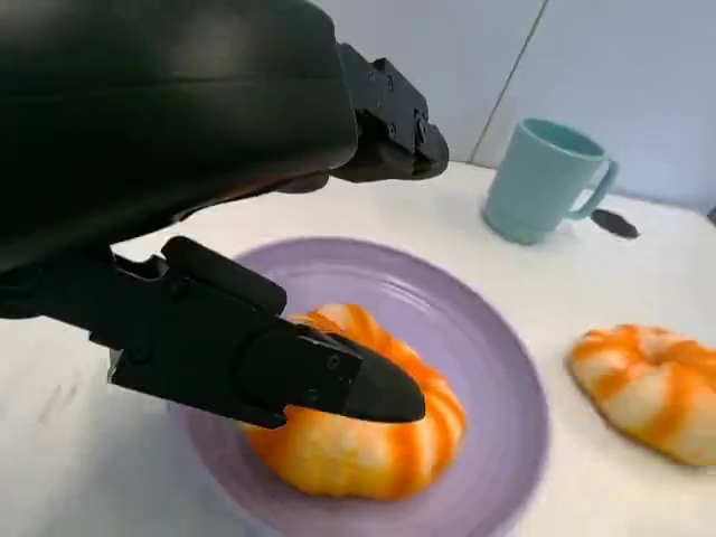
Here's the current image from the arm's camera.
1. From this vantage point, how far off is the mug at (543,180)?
Approximately 14.7 in.
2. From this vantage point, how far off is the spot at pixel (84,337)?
Approximately 9.2 in.
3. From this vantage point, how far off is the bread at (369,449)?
Approximately 7.1 in.
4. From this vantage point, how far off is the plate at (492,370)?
Approximately 10.7 in.
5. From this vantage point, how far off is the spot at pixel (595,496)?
Approximately 9.3 in.
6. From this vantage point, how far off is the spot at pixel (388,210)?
Approximately 16.0 in.
